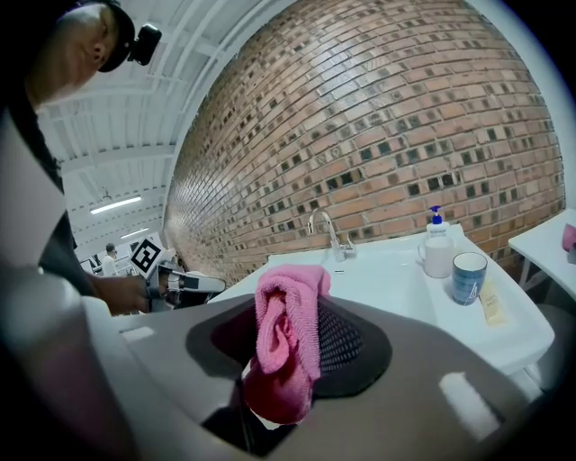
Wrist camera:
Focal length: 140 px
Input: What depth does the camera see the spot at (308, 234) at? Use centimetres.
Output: About 72.4 centimetres.
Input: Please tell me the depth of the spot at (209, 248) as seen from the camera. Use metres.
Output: I'd say 1.654 metres.
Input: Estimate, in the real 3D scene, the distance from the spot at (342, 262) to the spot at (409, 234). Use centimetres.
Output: Somewhere around 30.4 centimetres.
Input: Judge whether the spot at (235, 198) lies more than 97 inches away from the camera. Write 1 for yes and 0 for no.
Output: 0
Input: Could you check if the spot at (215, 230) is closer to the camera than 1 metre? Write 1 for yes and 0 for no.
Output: 0
